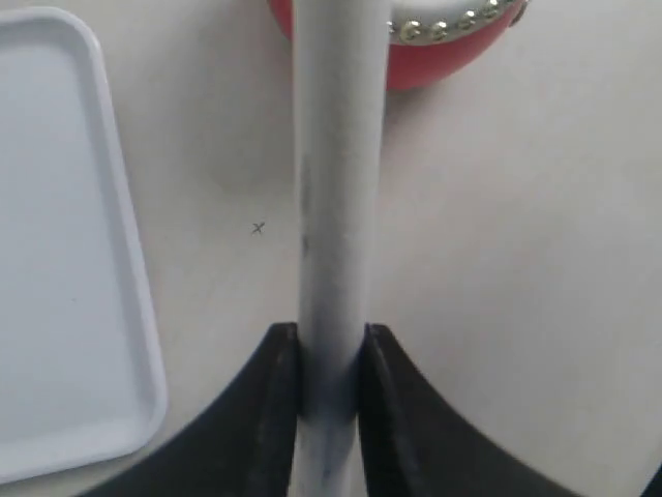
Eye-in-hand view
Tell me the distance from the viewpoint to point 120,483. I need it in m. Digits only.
0.060
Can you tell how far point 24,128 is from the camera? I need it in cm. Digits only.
29.8
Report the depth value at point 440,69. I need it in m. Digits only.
0.247
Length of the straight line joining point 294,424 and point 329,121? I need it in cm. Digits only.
5.9
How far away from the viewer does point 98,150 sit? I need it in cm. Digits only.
30.1
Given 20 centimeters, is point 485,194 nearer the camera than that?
no
